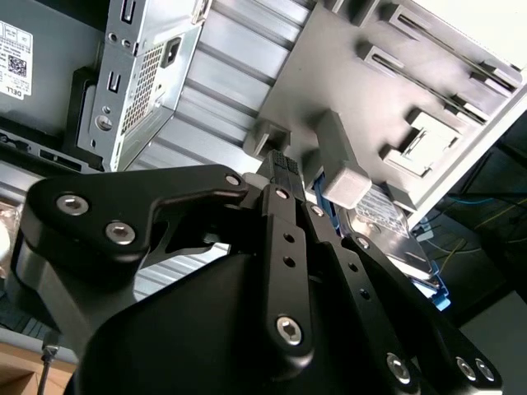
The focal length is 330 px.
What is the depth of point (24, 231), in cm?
6.9
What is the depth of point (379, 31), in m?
0.31
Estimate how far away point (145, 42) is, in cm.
17.4
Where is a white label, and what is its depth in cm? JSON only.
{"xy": [15, 40], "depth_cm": 18.2}
